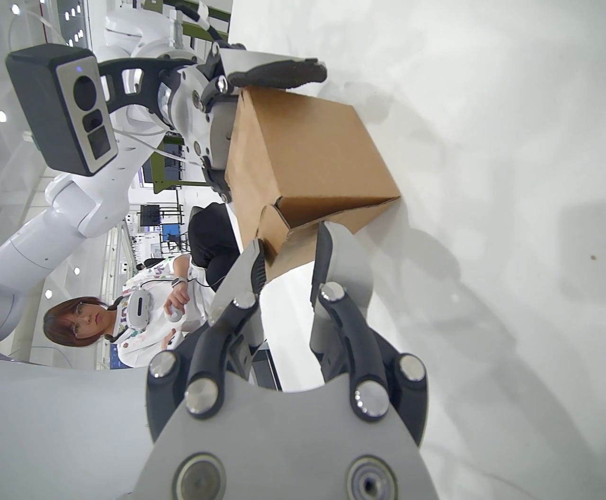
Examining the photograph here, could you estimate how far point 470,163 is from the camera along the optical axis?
4.10 inches

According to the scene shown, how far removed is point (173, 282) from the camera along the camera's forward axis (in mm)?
890

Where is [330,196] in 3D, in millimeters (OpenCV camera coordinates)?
(14, -22, 113)

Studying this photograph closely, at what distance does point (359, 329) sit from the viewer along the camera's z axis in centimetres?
7.5

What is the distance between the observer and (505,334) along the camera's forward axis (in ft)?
0.318

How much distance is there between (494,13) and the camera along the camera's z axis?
8.5cm

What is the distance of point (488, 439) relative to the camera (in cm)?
10.4

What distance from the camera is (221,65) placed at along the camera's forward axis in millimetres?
138

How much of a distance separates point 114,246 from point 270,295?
676.8cm

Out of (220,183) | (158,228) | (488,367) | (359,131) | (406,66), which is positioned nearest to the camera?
(488,367)

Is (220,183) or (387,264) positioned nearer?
(387,264)

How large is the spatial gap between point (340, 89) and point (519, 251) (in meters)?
0.162

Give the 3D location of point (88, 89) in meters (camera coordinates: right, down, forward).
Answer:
(-0.120, -0.084, 0.114)

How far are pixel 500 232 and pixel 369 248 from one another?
8.1cm

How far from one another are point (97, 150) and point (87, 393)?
0.441m

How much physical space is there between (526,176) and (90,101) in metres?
0.221

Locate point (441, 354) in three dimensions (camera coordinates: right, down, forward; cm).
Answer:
(8.0, 6.6, 12.5)

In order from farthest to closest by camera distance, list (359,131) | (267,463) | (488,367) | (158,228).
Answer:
(158,228), (359,131), (488,367), (267,463)

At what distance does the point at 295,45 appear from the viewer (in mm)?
221

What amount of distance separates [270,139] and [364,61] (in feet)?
0.329

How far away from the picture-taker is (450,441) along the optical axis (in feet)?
0.402

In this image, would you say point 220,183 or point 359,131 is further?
point 220,183

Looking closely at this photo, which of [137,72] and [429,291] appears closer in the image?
[429,291]
